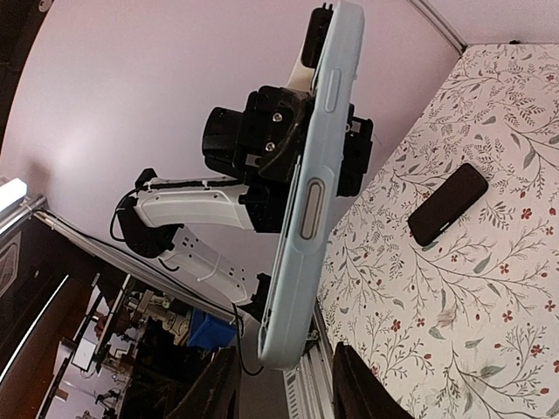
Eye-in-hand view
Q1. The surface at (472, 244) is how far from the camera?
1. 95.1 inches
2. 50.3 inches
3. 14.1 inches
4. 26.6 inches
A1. 3.

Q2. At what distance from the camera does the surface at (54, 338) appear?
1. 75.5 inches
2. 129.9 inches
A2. 2.

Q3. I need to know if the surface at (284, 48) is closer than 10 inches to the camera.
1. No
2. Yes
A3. 1.

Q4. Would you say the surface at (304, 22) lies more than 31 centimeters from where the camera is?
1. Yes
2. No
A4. 1.

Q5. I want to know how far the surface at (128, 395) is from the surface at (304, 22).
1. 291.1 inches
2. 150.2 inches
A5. 2.

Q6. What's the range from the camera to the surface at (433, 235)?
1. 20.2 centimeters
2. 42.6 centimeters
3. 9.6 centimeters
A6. 2.

